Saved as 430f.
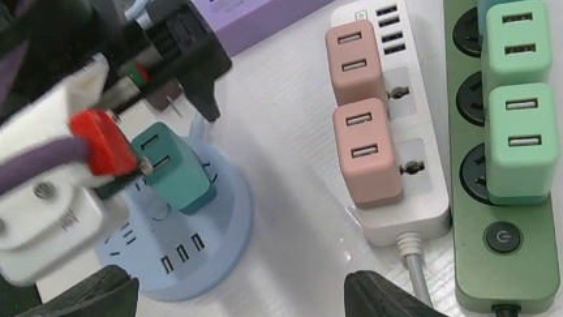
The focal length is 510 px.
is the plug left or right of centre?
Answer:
Left.
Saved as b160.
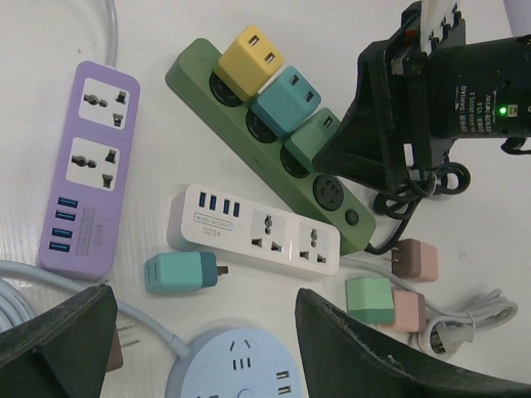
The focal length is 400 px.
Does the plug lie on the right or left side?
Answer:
Left.
